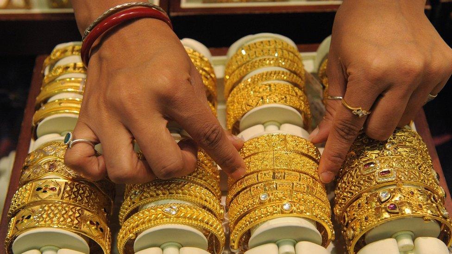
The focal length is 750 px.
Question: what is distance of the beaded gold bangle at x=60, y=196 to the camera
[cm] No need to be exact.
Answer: 49 centimeters.

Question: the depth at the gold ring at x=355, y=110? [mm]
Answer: 485 millimeters.

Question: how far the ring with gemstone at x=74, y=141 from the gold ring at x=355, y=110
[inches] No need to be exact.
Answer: 7 inches.

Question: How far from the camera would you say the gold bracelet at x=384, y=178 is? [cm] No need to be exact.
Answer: 49 centimeters.

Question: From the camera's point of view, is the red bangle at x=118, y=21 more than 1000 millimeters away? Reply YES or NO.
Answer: NO.

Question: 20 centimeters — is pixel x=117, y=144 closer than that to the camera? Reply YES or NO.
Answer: NO.

